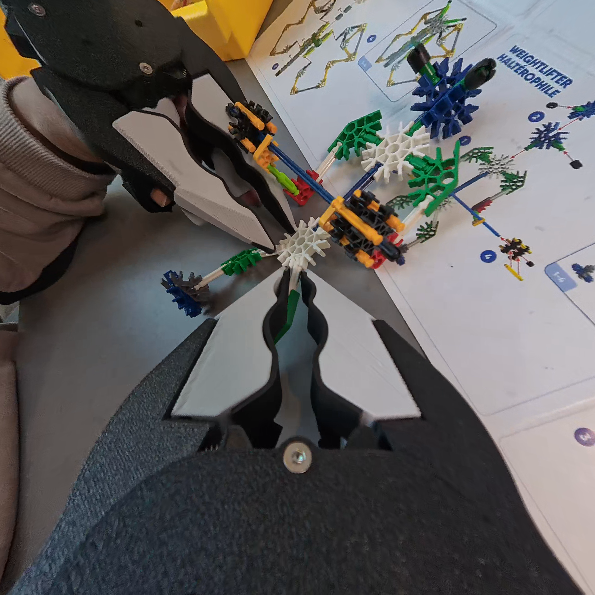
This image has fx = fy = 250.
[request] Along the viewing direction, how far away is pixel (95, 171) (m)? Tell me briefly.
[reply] Around 0.229 m.
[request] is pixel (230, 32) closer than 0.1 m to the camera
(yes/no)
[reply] No.
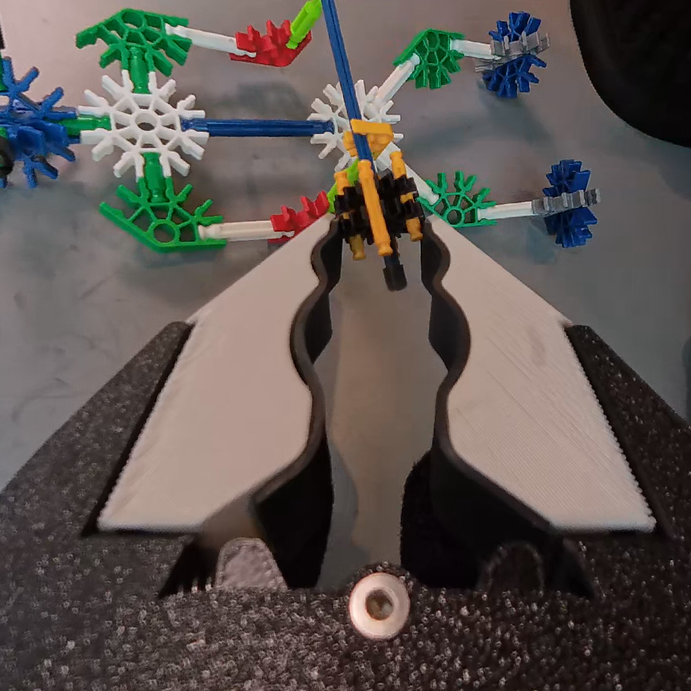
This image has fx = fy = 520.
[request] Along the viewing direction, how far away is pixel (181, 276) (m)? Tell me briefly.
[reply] Around 0.177 m.
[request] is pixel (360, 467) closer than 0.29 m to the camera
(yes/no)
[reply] Yes.
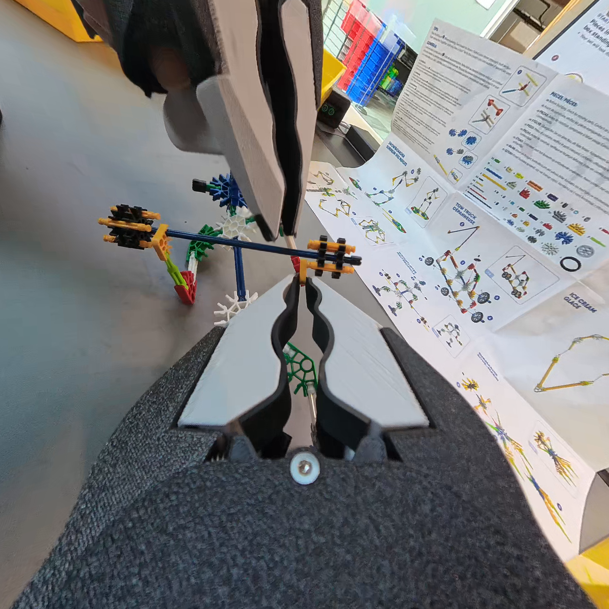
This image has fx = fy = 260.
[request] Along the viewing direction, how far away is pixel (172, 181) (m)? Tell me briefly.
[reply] Around 0.244 m.
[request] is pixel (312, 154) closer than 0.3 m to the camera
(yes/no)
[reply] No.
